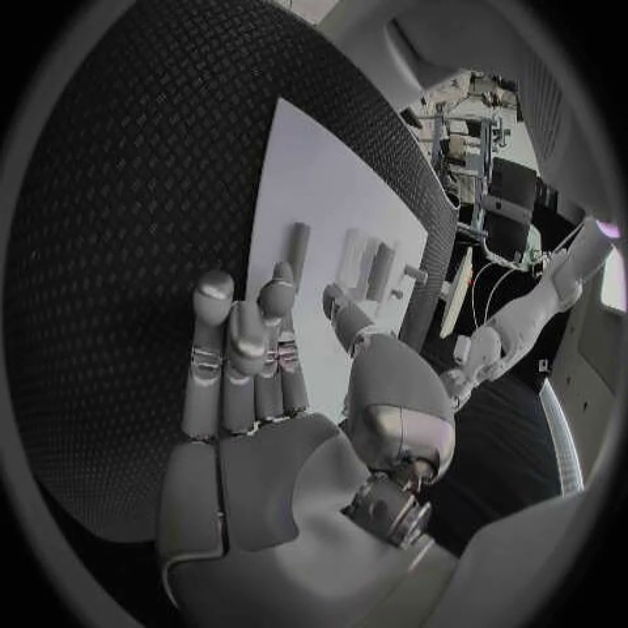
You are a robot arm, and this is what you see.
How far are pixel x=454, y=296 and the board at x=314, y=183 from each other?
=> 1.399 m
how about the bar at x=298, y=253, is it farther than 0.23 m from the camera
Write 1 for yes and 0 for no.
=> 0
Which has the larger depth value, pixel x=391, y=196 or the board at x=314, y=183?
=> pixel x=391, y=196
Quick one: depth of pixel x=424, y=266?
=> 0.389 m
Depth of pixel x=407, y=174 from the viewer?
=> 0.228 m
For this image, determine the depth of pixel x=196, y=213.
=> 0.105 m
